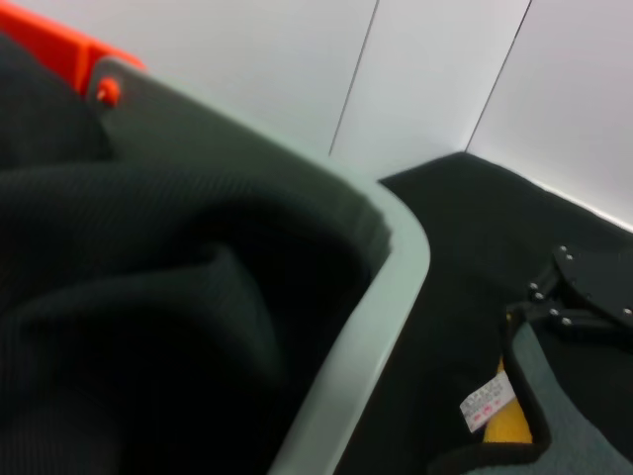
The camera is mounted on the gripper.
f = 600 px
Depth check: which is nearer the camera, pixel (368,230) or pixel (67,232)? pixel (67,232)
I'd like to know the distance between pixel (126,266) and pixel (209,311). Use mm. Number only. 19
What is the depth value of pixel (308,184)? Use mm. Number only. 167
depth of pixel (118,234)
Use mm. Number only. 113
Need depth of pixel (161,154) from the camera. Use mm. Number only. 188
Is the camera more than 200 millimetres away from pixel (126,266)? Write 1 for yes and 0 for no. 0
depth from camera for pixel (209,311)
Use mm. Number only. 108
